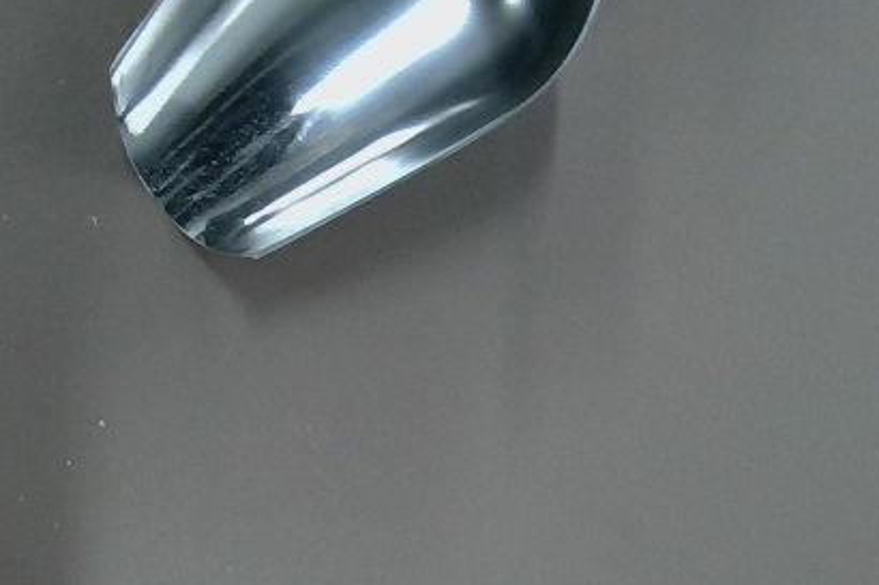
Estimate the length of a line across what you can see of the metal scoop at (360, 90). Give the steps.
Real size: about 12.0 cm
Endpoints: (114, 90), (537, 90)
Size in pixels = 537 - 114 = 423 px
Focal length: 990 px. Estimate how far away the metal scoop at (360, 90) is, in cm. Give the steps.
Depth = focal length * real size / size in pixels = 990 * 12.0 / 423 = 28.1 cm
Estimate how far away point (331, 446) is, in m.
0.315
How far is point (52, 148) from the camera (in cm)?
30.6
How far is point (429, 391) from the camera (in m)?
0.314
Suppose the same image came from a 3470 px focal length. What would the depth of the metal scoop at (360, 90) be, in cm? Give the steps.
Depth = focal length * real size / size in pixels = 3470 * 12.0 / 423 = 98.4 cm
